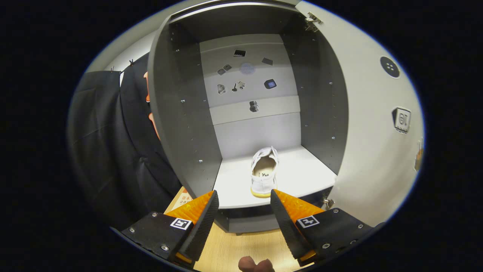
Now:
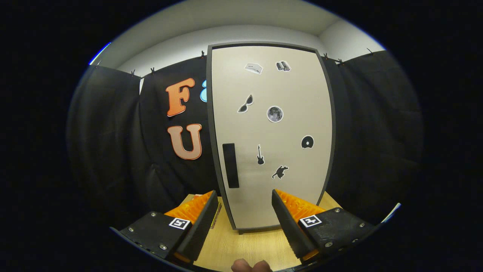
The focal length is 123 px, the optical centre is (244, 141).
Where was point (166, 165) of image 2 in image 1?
[155, 157]
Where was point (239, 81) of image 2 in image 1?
out of view
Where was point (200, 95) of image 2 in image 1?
hidden
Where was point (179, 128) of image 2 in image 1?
hidden
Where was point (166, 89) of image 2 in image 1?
[145, 72]
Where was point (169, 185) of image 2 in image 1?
[163, 180]
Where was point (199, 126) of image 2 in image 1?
hidden
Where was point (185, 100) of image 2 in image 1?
hidden
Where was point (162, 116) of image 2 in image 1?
[142, 102]
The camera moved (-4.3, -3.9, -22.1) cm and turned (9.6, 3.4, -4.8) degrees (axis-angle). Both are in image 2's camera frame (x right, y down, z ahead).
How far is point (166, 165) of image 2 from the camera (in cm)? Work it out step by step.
Match in image 1: (155, 157)
Lens distortion: too large to triangulate
Depth ~ 86.0 cm
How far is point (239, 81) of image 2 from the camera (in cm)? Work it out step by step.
Match in image 1: out of view, so can't triangulate
Depth ~ 28.7 cm
